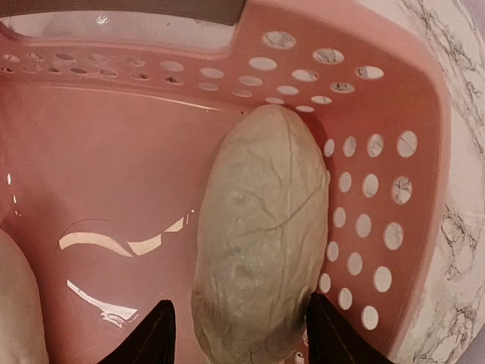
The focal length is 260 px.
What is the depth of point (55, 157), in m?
0.111
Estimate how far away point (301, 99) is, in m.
0.100
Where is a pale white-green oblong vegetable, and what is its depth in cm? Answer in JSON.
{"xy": [261, 236], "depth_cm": 8.0}
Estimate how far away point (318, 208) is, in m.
0.088
